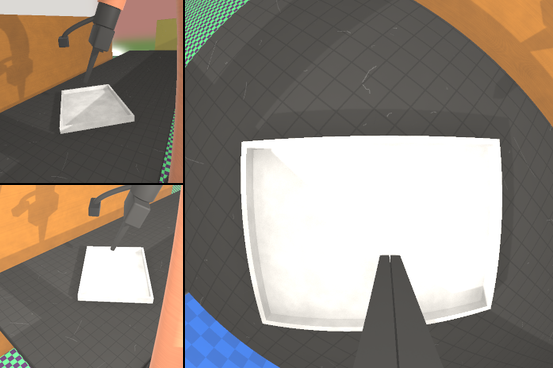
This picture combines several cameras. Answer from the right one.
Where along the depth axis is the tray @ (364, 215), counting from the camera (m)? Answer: 0.217
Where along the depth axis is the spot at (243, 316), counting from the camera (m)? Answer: 0.215
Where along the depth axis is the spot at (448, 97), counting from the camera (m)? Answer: 0.223
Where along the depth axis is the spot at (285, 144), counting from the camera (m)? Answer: 0.196
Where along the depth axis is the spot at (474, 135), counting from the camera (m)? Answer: 0.224
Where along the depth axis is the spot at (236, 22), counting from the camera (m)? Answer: 0.208
